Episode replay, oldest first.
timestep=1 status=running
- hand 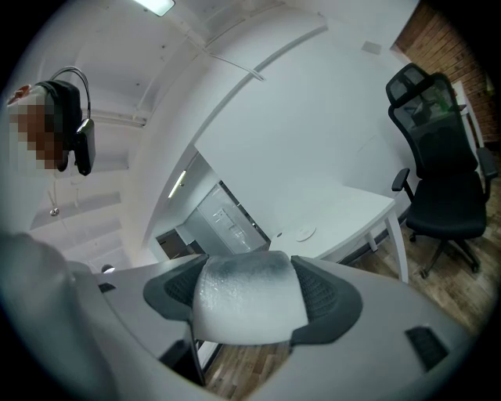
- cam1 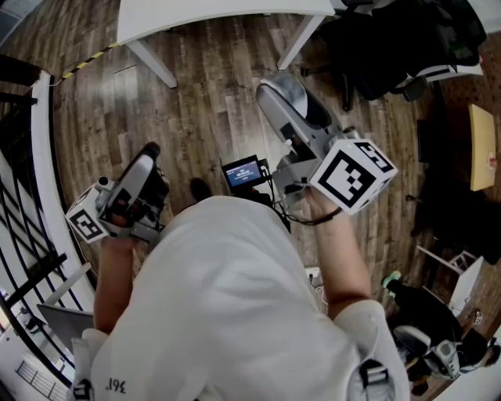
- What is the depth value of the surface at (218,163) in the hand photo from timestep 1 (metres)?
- 1.27 m
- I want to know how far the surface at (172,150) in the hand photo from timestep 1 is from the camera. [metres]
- 1.43 m
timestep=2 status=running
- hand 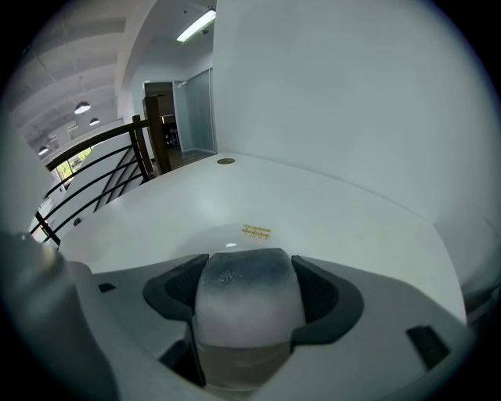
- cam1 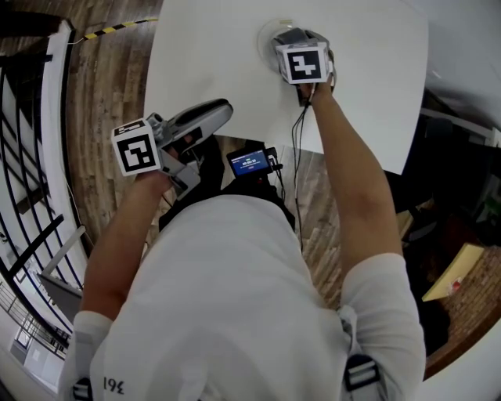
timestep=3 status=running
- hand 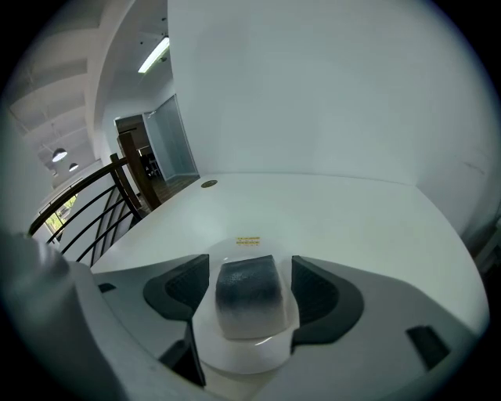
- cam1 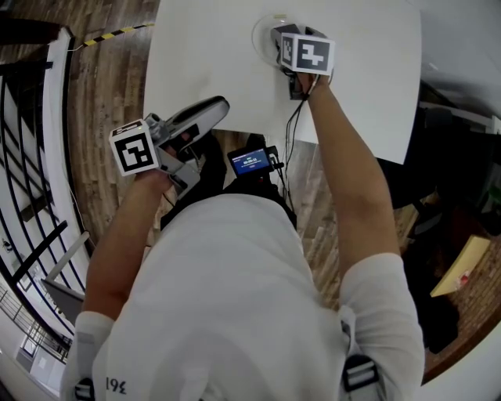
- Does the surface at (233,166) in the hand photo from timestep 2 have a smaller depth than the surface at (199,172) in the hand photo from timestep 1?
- yes
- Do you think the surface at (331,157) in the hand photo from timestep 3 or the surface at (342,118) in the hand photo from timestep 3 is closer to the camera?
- the surface at (342,118) in the hand photo from timestep 3
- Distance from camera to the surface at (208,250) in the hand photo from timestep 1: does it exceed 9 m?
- no
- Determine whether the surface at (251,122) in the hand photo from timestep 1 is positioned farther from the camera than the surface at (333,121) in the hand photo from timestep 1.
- yes
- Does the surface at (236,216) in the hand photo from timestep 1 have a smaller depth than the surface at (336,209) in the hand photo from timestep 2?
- no
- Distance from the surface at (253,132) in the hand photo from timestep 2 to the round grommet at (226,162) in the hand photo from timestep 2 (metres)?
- 0.16 m
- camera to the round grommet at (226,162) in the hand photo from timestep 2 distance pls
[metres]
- 0.38 m
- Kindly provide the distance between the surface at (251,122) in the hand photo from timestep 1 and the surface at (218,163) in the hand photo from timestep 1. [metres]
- 0.56 m
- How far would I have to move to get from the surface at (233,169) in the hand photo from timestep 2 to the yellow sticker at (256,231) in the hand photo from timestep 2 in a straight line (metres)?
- 0.23 m
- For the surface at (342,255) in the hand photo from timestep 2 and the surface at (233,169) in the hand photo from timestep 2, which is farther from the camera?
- the surface at (233,169) in the hand photo from timestep 2
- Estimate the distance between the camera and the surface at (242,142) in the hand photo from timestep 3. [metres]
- 0.39 m
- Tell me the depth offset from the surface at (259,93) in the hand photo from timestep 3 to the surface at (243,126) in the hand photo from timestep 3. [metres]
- 0.08 m
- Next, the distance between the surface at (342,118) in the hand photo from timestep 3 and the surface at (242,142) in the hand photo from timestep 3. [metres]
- 0.32 m
